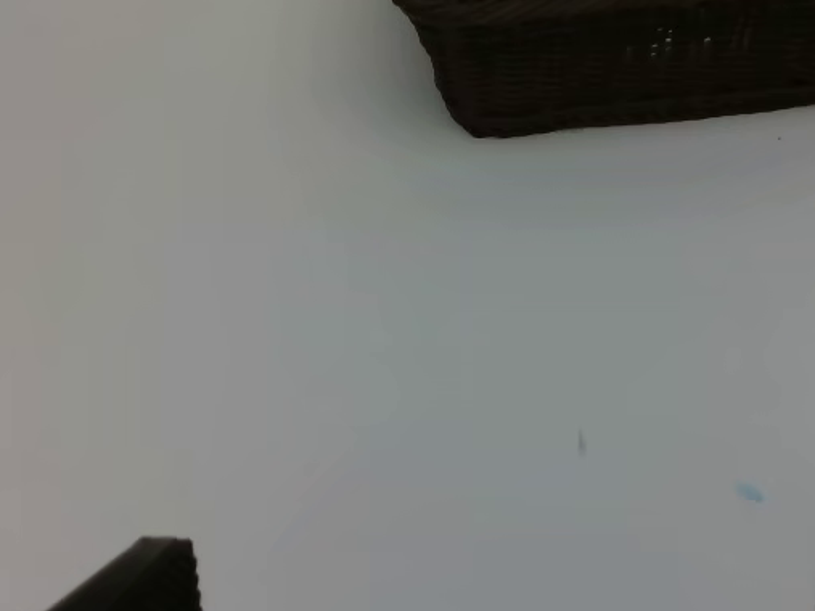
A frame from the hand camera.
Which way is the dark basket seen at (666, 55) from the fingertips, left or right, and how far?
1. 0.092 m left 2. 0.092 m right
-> 2
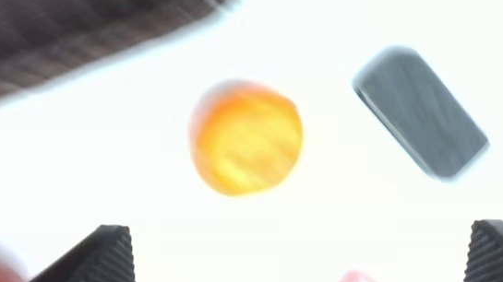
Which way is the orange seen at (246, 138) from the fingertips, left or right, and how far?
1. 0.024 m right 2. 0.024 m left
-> 2
